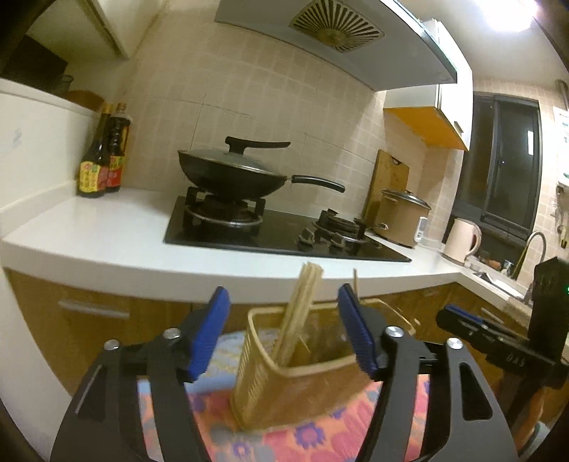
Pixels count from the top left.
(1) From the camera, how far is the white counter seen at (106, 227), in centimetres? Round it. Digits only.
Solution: 31
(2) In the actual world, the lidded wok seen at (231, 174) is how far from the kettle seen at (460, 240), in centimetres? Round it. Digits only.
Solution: 117
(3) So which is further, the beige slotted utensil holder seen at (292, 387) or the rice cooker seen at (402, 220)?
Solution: rice cooker
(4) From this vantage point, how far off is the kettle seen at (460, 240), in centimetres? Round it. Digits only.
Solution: 90
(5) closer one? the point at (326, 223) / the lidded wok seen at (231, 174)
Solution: lidded wok seen at (231, 174)
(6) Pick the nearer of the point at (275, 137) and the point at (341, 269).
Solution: point at (341, 269)
